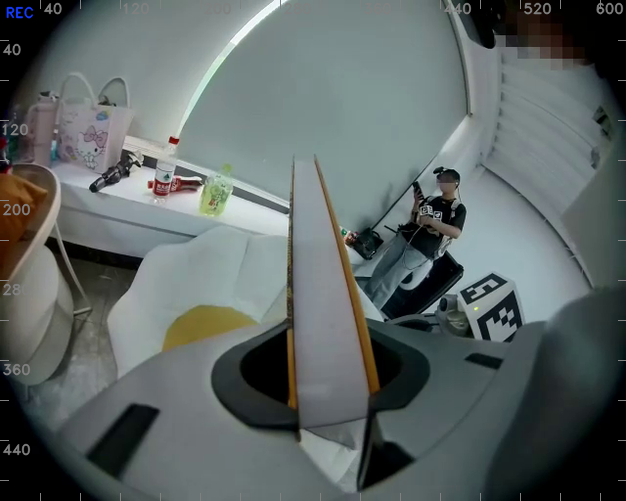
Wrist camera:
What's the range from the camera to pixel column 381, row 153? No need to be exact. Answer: 85 centimeters.
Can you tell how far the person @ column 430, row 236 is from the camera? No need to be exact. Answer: 96 centimeters.
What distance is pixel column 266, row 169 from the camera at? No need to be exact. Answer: 62 centimeters.
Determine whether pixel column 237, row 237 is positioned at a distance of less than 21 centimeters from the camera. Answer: No.
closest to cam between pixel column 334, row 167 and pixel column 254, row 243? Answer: Pixel column 254, row 243.
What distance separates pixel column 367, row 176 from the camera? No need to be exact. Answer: 96 centimeters.
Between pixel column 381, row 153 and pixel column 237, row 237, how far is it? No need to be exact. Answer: 102 centimeters.
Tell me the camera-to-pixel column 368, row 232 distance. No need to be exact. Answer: 143 centimeters.
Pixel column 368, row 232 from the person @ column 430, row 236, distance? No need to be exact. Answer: 59 centimeters.
